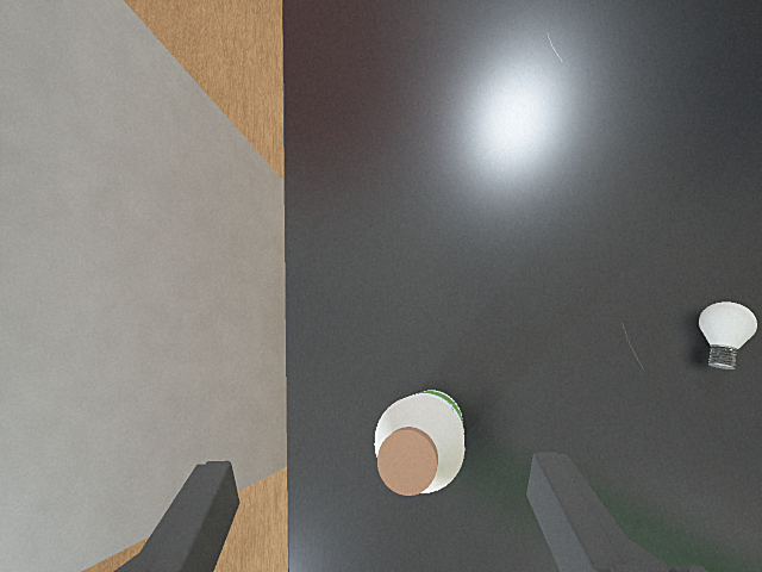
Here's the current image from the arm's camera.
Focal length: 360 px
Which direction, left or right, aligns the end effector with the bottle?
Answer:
right
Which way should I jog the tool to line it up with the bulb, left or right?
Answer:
right
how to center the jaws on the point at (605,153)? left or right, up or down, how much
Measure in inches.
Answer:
right by 9.6, then up by 3.8
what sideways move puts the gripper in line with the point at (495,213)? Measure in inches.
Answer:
right by 5.1
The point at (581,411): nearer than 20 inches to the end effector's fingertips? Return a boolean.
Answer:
True
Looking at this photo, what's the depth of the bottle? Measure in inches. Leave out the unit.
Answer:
7.1
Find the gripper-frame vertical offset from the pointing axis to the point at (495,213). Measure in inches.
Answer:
up by 1.4
